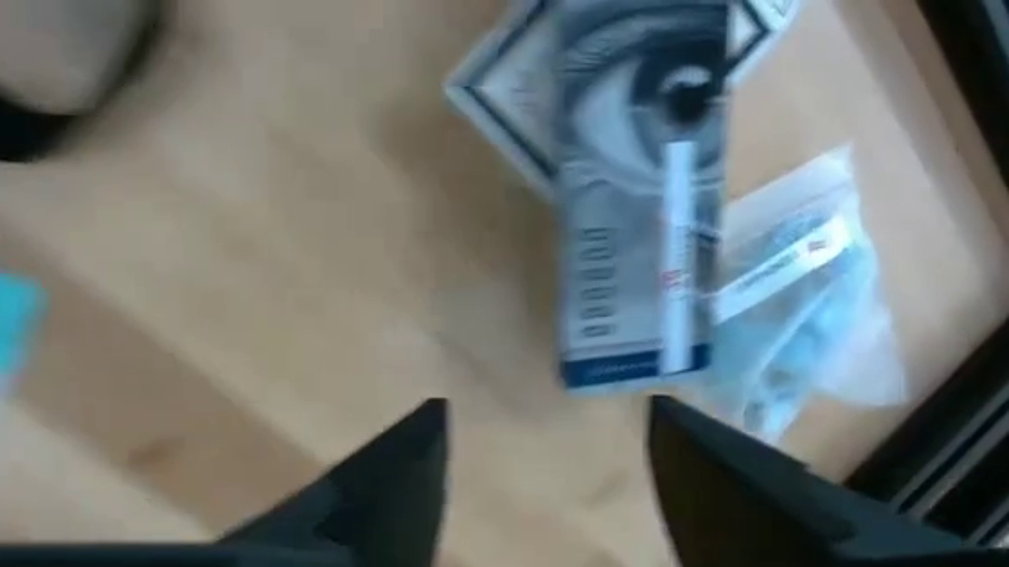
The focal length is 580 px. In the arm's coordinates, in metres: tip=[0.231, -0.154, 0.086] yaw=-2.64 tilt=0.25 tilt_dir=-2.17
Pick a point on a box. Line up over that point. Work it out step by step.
Box: pixel (632, 198)
Going straight down, the gripper lands at: (467, 315)
Error right in the picture ≈ 0.044 m
Error up in the picture ≈ 0.039 m
Picture right, in the arm's axes = (cos(yaw), sin(yaw)) = (cos(-2.64), sin(-2.64)) = (-0.877, -0.481)
Picture up, in the arm's axes = (-sin(yaw), cos(yaw)) = (0.481, -0.877)
Move = error right × picture right + error up × picture up = 0.044 × (-0.877, -0.481) + 0.039 × (0.481, -0.877) = (-0.020, -0.055) m
New position = tip + move = (0.231, -0.154) + (-0.020, -0.055) = (0.211, -0.209) m
Distance to move = √((-0.020)² + (-0.055)²) = 0.059 m
Already lined up (within 0.02 m)? 0.059 ≥ 0.02, so no
